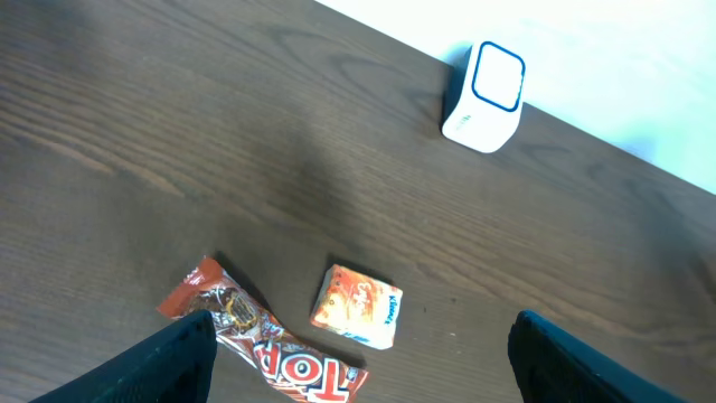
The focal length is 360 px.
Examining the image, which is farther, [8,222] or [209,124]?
[209,124]

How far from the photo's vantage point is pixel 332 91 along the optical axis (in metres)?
0.45

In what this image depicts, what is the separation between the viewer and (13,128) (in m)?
0.30

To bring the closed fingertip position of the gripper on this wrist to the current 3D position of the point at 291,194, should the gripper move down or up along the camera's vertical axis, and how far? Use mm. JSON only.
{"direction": "up", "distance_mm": 41}

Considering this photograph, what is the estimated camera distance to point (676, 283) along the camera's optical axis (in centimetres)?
53.6

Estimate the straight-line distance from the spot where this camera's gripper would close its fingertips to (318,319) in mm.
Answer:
222

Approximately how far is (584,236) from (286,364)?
44.0 cm

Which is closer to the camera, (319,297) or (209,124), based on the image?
(319,297)

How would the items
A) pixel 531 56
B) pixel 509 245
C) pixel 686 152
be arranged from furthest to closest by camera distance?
pixel 686 152, pixel 531 56, pixel 509 245

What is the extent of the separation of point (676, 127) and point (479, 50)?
1.279 feet

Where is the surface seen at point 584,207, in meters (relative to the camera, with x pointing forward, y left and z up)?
(0.533, -0.330, -0.009)

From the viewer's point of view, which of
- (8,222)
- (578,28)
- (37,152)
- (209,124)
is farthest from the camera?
(578,28)

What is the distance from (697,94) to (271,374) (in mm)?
684

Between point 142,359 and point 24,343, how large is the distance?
27.1 centimetres

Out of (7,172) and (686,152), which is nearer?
(7,172)

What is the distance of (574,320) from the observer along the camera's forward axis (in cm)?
43.5

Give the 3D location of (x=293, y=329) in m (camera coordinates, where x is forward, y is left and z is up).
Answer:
(0.316, 0.058, -0.111)

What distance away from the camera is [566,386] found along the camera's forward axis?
0.229 feet

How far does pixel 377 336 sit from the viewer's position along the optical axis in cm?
31.4

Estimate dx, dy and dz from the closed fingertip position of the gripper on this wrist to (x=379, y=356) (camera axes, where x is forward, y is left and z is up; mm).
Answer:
(237, -18, -108)

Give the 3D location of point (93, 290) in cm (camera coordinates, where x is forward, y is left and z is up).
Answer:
(27.4, 20.4, -6.8)

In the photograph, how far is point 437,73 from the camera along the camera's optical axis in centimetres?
54.1

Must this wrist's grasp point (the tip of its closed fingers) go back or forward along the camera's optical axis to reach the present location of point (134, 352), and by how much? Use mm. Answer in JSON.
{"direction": "back", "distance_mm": 26}

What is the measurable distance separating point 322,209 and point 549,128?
1.393ft

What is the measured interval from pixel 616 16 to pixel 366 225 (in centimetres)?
42.4

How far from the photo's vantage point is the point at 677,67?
0.50 metres

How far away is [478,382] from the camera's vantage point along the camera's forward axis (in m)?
0.36
